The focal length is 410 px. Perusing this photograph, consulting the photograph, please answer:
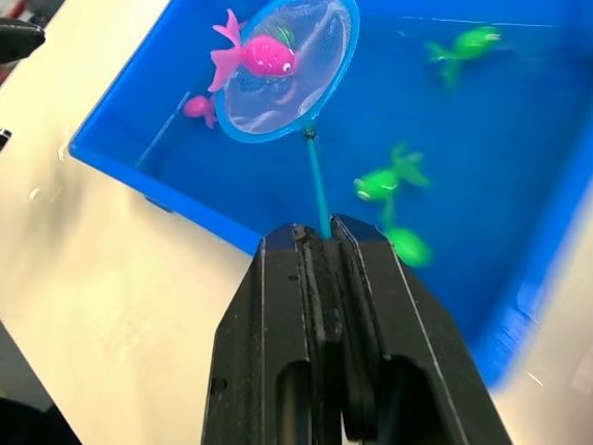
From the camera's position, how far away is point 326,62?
7.06 inches

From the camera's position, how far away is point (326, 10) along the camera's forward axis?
18.6 centimetres

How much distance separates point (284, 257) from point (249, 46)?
0.519ft

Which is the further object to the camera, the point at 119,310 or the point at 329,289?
the point at 119,310

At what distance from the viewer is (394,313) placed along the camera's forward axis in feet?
0.200

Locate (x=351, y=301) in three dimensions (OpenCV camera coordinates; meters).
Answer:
(0.009, 0.013, 0.065)

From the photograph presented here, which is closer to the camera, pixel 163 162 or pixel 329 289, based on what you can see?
pixel 329 289

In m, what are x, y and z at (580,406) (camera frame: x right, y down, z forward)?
(0.121, 0.078, 0.175)

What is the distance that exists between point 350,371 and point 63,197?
44.7 centimetres

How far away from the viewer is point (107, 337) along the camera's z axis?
12.47 inches

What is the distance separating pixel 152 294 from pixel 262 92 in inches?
7.62

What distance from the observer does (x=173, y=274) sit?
310mm

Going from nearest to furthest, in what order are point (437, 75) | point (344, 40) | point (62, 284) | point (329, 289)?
point (329, 289)
point (344, 40)
point (437, 75)
point (62, 284)

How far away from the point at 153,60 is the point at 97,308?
207mm

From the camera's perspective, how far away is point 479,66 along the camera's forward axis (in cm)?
24.2

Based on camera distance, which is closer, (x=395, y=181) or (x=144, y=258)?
(x=395, y=181)

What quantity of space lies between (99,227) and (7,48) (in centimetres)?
16.3

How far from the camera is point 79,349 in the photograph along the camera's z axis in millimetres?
325

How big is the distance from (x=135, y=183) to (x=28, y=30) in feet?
0.577

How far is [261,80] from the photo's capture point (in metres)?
0.196

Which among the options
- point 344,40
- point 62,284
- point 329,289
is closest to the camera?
point 329,289

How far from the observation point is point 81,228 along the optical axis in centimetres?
38.8

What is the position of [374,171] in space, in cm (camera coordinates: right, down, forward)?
(4.5, -3.0, 23.7)
